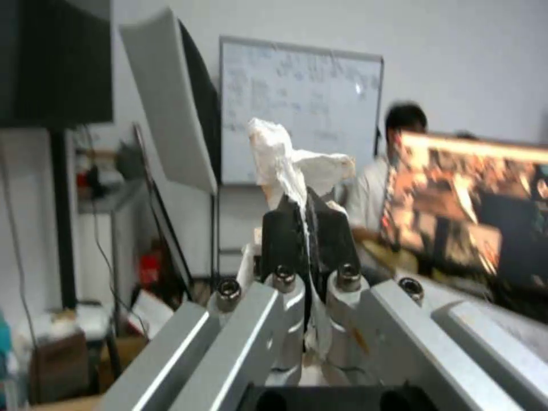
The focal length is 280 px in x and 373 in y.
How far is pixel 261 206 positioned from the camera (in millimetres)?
2811

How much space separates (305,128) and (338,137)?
1.154ft

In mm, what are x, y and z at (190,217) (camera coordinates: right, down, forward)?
(-844, 90, 2763)

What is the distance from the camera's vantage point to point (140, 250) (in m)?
2.355

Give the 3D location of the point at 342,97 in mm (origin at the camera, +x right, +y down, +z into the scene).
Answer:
(643, -772, 2662)

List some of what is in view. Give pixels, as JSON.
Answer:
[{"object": "crumpled white tissue", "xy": [290, 160]}]

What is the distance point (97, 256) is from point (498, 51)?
3871mm

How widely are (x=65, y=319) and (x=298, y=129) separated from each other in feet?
6.849

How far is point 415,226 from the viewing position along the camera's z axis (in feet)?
3.686

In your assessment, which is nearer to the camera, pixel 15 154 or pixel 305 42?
pixel 15 154

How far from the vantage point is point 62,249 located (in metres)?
1.114

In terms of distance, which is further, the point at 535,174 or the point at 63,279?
the point at 63,279

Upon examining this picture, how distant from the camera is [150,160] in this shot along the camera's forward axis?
8.348ft

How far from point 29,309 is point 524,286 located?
1.692m

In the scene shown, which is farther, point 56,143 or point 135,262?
point 135,262

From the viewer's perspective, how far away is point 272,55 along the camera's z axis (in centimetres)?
243.7

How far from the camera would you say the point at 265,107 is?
251.5 centimetres

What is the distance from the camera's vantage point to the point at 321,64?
2552mm
